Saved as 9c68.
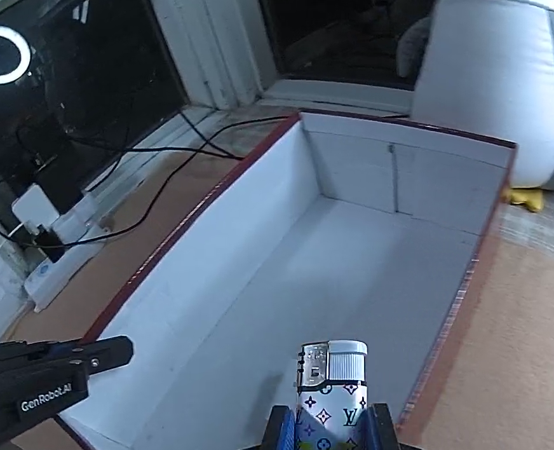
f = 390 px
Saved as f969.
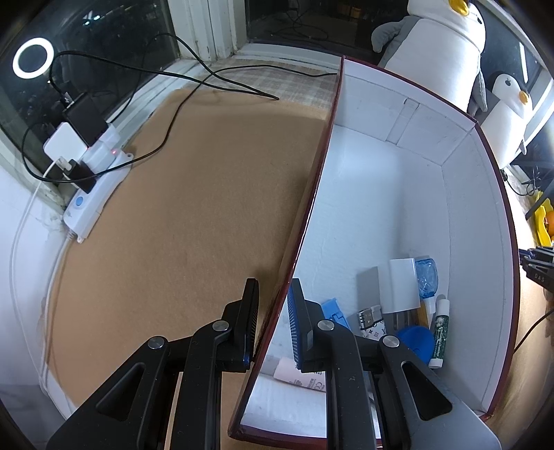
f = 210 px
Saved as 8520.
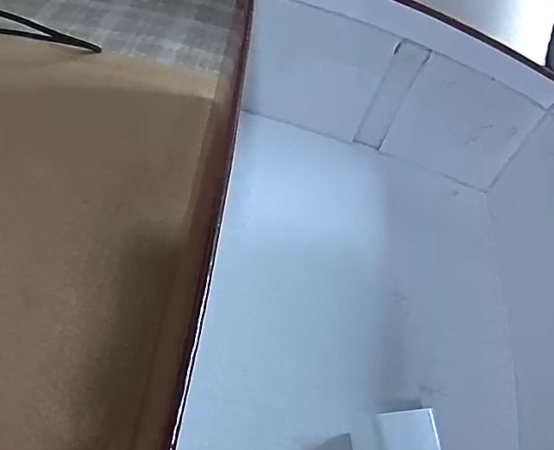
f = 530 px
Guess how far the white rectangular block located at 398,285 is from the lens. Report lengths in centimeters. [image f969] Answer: 15.5 centimeters.
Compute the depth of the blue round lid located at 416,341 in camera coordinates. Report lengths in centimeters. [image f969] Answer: 13.2 centimeters.
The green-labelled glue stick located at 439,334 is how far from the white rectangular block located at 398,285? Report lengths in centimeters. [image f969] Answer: 7.2 centimeters.
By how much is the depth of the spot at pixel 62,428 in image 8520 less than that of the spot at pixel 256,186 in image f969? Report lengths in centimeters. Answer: 4.5 centimeters.
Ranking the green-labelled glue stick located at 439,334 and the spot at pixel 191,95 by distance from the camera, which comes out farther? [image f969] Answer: The spot at pixel 191,95.
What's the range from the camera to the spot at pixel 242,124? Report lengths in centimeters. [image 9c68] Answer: 59.6 centimeters.
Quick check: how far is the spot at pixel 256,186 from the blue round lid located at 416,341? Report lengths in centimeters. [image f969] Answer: 21.3 centimeters.
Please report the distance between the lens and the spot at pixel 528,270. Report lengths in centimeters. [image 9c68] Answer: 27.7 centimeters.
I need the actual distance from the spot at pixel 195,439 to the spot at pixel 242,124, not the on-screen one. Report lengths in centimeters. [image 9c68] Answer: 46.2 centimeters.
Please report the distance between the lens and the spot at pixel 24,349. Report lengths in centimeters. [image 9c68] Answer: 19.7 centimeters.
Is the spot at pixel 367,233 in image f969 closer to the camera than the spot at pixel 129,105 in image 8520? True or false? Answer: True.
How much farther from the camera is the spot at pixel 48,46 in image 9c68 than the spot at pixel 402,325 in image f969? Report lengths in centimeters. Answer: 29.0 centimeters.
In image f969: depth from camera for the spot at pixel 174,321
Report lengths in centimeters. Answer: 16.5 centimeters.
